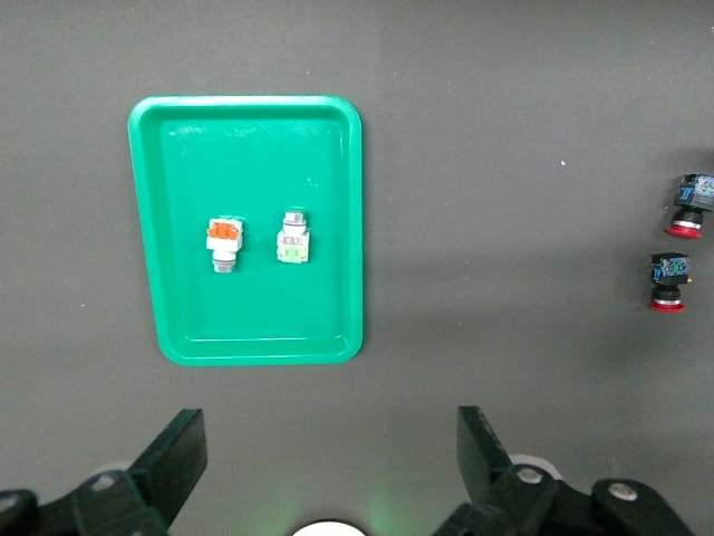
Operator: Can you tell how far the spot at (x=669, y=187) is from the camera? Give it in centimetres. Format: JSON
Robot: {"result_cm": 56}
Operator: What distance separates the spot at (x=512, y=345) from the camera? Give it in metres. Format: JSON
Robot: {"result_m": 0.61}
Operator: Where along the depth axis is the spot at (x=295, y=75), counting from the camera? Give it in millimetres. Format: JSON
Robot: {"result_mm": 502}
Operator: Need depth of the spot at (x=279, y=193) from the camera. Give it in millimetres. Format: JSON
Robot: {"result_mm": 537}
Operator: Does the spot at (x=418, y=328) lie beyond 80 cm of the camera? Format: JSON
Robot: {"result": false}
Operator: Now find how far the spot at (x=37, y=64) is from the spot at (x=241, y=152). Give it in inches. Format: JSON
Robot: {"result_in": 10}
